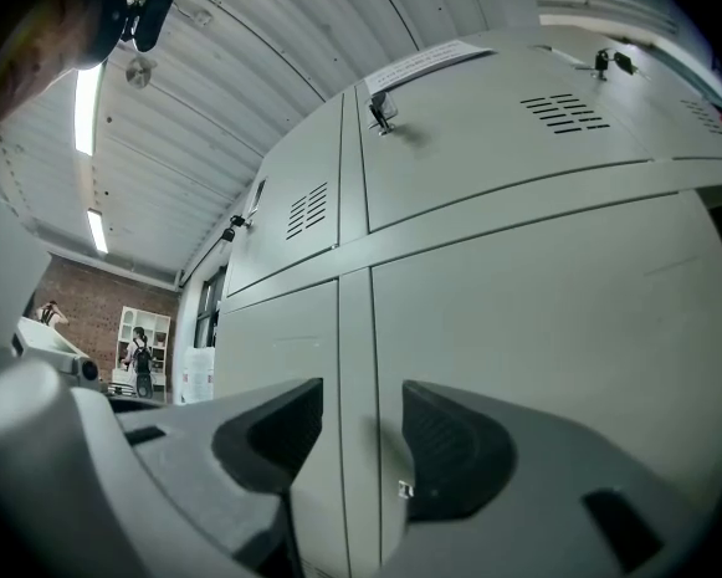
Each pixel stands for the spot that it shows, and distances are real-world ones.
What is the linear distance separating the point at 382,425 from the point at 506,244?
0.442 feet

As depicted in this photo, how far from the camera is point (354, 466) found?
0.103 meters

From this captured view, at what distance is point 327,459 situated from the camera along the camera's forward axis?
11.5cm

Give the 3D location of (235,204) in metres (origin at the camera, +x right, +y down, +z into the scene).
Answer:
(-1.364, -0.927, 1.737)

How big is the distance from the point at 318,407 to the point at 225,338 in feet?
0.831

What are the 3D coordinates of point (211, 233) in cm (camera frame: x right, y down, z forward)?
(-199.3, -75.8, 208.7)

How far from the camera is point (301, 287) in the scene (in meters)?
0.181

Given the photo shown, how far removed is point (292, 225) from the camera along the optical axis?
0.736 feet

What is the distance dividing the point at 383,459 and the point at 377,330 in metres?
0.087

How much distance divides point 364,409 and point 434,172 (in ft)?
0.606

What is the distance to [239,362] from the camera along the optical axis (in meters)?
0.216

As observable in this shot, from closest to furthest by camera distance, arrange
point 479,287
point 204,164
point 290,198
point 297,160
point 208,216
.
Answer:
point 479,287 < point 290,198 < point 297,160 < point 204,164 < point 208,216

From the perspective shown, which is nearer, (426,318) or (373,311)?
(426,318)

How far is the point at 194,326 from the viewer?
266.3 cm

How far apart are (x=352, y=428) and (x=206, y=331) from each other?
10.976 feet

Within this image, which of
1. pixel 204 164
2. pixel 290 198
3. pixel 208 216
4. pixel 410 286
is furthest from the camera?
pixel 208 216

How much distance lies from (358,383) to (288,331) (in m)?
0.089

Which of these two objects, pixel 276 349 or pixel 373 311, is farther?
pixel 276 349

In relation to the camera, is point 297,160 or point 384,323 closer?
point 384,323

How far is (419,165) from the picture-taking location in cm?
14.2

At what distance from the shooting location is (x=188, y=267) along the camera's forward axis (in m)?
2.794

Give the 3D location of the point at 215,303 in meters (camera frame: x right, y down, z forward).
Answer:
(-2.144, 0.213, 2.373)

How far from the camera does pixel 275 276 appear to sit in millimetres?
214
